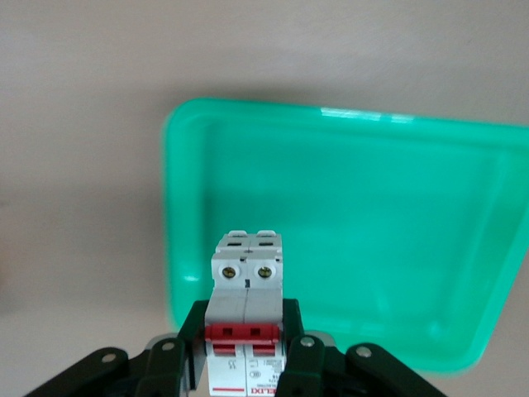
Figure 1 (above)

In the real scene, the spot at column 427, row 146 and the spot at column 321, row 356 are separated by 25 centimeters, point to point.
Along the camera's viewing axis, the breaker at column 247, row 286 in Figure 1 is 16 centimeters out.
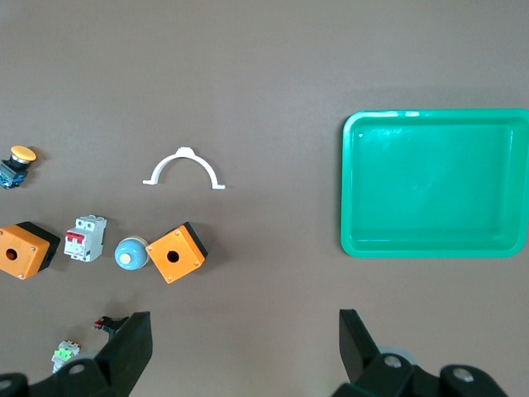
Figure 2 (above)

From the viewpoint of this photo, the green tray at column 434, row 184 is 59 centimeters away.
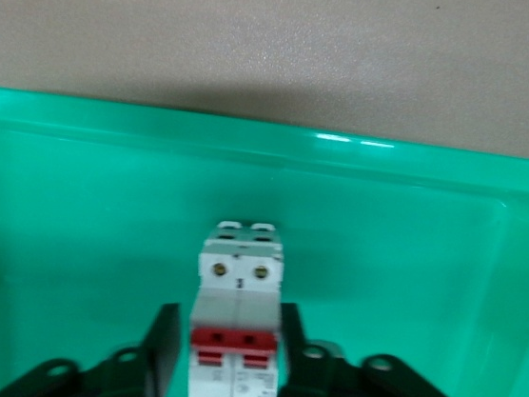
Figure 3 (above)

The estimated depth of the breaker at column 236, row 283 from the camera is 15 centimeters.
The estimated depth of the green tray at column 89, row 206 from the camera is 20 centimeters.
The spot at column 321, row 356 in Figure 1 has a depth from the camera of 11 centimeters.
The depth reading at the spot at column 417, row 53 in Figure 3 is 17 centimeters.
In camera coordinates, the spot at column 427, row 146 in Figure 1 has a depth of 29 centimeters.
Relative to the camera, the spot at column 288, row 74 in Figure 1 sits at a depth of 28 centimeters.
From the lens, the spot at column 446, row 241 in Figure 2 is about 59 centimeters away.
